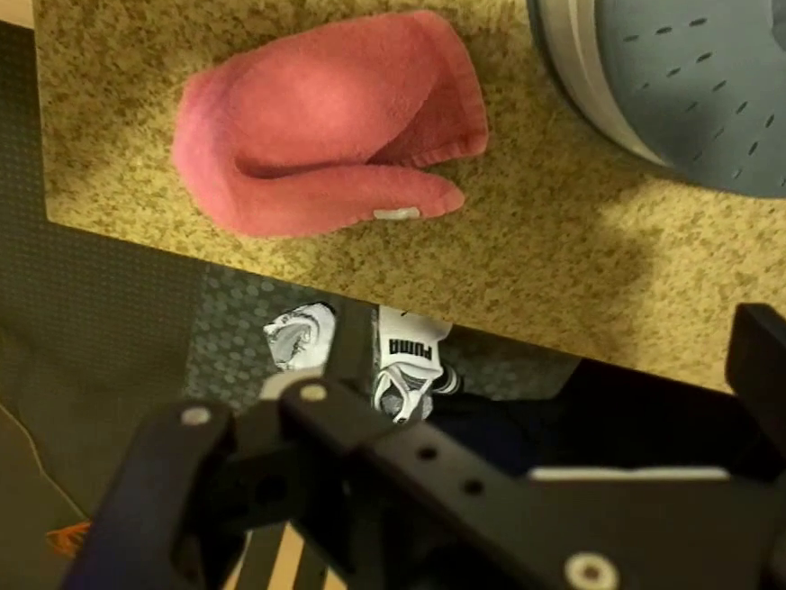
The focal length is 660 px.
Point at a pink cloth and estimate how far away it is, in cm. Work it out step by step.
Location: (342, 106)
Endpoints: (172, 150), (483, 104)
Size in pixels = sqrt((483 - 172)^2 + (150 - 104)^2) = 314 px
Physical size ≈ 17.9 cm
Depth = focal length * physical size / size in pixels = 660 * 17.9 / 314 = 37.6 cm
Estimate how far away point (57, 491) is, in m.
2.153
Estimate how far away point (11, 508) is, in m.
2.219
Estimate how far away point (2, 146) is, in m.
1.441
